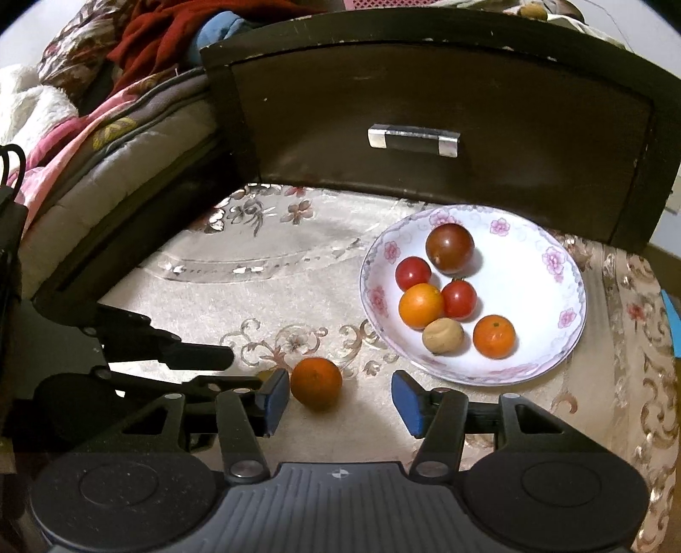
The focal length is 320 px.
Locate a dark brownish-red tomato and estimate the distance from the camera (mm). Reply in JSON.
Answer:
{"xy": [450, 248], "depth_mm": 239}

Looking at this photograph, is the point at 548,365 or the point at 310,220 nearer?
the point at 548,365

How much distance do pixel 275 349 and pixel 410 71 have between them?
27.6cm

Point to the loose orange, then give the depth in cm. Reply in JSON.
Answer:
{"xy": [316, 383], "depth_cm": 20.0}

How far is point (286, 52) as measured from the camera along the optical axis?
256 mm

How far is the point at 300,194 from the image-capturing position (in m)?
0.378

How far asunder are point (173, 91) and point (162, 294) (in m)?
0.275

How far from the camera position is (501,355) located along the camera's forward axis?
193 millimetres

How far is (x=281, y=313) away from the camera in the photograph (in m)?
0.273

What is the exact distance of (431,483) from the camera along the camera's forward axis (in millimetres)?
53

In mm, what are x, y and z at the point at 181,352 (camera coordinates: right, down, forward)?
(-102, 34, 178)

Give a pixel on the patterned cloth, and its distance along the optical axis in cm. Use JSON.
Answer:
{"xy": [256, 298], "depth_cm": 28.8}

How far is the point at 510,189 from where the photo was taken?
0.882 ft

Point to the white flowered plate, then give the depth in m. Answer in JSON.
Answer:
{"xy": [553, 260], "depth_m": 0.226}

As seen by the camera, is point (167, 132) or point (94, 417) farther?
point (167, 132)

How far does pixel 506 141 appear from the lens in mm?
237

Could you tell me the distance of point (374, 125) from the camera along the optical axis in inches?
11.25

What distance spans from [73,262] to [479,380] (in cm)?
40.7

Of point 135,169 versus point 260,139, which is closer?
point 135,169

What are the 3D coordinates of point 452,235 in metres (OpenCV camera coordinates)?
(0.088, -0.051, 0.240)

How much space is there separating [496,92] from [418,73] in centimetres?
7.2
